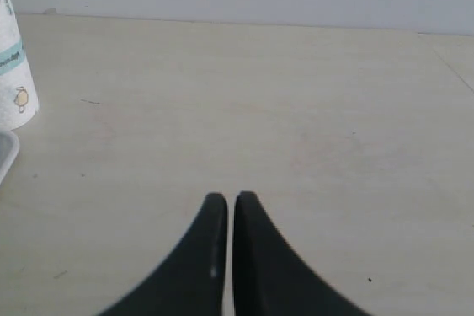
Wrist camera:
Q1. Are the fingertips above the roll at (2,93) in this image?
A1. no

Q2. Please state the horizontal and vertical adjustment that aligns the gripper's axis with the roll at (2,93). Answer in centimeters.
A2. 21.5 left, 5.0 down

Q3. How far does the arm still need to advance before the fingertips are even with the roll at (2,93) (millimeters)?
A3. 275

